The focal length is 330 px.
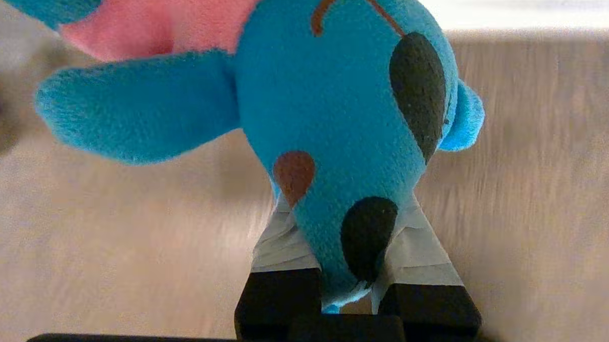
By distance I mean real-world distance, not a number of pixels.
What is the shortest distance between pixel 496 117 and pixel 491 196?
170 millimetres

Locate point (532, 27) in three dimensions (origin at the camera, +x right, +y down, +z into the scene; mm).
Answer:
(357, -226, 507)

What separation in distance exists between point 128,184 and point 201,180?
0.11 meters

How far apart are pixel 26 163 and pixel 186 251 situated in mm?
262

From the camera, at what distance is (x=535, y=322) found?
0.78 metres

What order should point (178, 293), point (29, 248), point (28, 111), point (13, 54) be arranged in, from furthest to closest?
1. point (178, 293)
2. point (29, 248)
3. point (28, 111)
4. point (13, 54)

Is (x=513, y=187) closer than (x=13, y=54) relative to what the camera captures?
No

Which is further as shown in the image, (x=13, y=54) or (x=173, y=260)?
(x=173, y=260)

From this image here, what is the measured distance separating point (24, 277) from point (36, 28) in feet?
1.36

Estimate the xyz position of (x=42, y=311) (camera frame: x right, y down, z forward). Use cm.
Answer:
(-45.1, 24.2, 56.5)

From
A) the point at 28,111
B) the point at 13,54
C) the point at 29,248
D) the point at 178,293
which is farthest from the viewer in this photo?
the point at 178,293

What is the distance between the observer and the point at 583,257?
77.5cm

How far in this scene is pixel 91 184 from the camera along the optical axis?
49.7 cm

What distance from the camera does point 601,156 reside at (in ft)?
2.24

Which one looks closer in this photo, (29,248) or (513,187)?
(29,248)

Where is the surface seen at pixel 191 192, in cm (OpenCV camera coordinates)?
(-18.3, 3.5, 53.4)

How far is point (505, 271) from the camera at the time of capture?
75.6 cm

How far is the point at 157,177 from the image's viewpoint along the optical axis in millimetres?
513

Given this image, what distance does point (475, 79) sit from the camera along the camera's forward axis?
1.819 feet

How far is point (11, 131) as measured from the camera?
0.44m

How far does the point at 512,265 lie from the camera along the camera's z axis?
75.3cm

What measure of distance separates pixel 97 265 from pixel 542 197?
2.888 ft

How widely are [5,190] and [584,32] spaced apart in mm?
959
